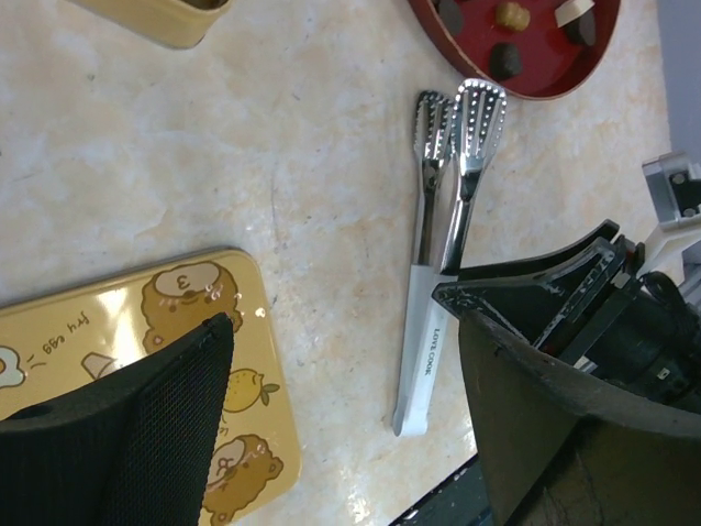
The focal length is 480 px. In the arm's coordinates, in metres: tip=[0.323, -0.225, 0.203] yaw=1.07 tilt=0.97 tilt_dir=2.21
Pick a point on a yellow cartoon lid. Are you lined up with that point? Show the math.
Yellow cartoon lid: pixel (13, 355)
Spot straight below the gripper: (202, 287)
Offset right in the picture: about -0.098 m
Offset up in the picture: about -0.033 m
Picture right, in the arm's axes = (cos(yaw), sin(yaw)) = (cos(1.07), sin(1.07)) = (0.480, 0.877)
Picture up, in the arm's axes = (-sin(yaw), cos(yaw)) = (-0.877, 0.480)
Move = offset right * picture right + offset up * picture up = -0.098 * (0.480, 0.877) + (-0.033) * (-0.877, 0.480) = (-0.018, -0.102) m
New position = tip + move = (0.323, -0.225) + (-0.018, -0.102) = (0.305, -0.327) m
Length of the move = sqrt((-0.018)^2 + (-0.102)^2) = 0.104 m
Lined up (within 0.02 m)? 0.104 >= 0.02, so no
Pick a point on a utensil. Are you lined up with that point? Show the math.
Utensil: pixel (426, 317)
Spot straight below the gripper: (202, 287)
Offset right in the picture: about 0.186 m
Offset up in the picture: about -0.031 m
Picture right, in the arm's axes = (cos(yaw), sin(yaw)) = (cos(1.07), sin(1.07)) = (0.480, 0.877)
Picture up, in the arm's axes = (-sin(yaw), cos(yaw)) = (-0.877, 0.480)
Move = offset right * picture right + offset up * picture up = 0.186 * (0.480, 0.877) + (-0.031) * (-0.877, 0.480) = (0.116, 0.148) m
New position = tip + move = (0.323, -0.225) + (0.116, 0.148) = (0.439, -0.077) m
Length of the move = sqrt(0.116^2 + 0.148^2) = 0.188 m
Lined up (within 0.02 m)? 0.188 >= 0.02, so no
